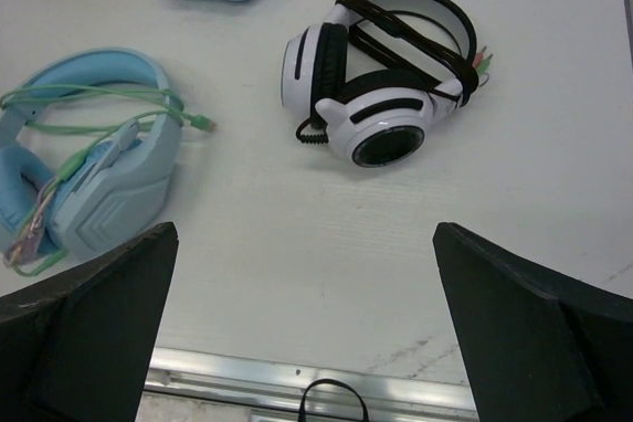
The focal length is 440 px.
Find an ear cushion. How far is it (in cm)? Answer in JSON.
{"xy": [376, 80], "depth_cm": 35.3}
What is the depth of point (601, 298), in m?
0.077
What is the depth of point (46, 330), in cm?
7.7
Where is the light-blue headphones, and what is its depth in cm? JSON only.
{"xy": [106, 194], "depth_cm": 36.1}
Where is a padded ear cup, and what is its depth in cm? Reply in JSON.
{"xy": [12, 167], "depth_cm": 38.3}
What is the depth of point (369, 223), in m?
0.413
